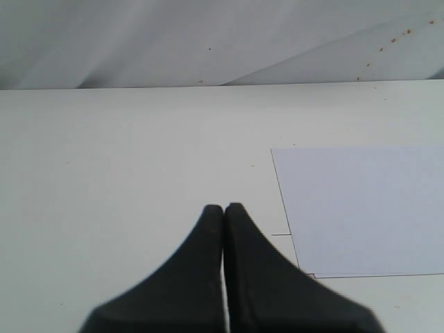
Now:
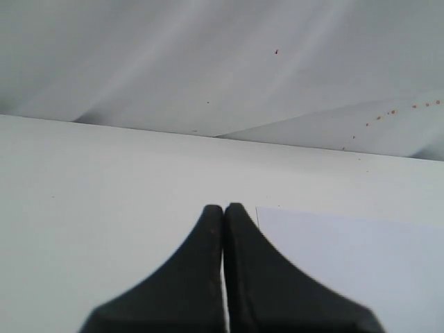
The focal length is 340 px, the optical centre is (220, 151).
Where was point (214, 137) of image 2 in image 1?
[221, 85]
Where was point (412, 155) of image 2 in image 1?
[431, 76]
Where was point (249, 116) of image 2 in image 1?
[254, 57]
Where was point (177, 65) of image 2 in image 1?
[172, 12]
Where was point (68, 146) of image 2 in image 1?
[75, 112]
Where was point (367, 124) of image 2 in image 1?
[381, 49]
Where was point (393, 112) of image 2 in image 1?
[408, 31]
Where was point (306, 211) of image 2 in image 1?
[323, 147]
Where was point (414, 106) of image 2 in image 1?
[431, 22]
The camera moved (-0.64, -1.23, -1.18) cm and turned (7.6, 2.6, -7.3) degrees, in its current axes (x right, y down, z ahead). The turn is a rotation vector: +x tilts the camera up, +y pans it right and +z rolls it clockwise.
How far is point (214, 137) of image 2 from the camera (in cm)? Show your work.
Match in image 1: (221, 85)
Lens distortion: small
With the camera's turn undone = (221, 85) rotated by (-7.6, -2.6, 7.3) degrees = (211, 130)
Shift in y = 130 - 137 = -7 px, too small to triangulate
Depth by eye ≈ 73.8 cm
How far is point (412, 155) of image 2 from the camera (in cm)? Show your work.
Match in image 1: (431, 76)
Lens distortion: small
With the camera's turn undone = (431, 76) rotated by (-7.6, -2.6, 7.3) degrees = (412, 149)
Shift in y = 149 - 155 = -6 px, too small to triangulate
Depth by eye ≈ 76.1 cm
